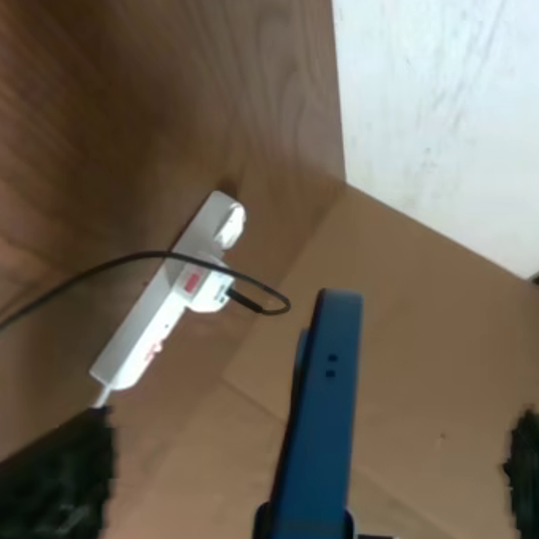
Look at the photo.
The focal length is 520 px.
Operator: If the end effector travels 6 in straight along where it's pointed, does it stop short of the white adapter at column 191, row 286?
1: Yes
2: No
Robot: 1
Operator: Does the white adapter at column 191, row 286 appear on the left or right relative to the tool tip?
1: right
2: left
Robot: 2
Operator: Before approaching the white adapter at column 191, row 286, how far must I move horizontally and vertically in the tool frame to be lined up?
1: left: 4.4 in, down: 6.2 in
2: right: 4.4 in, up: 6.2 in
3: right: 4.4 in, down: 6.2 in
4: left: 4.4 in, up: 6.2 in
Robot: 1
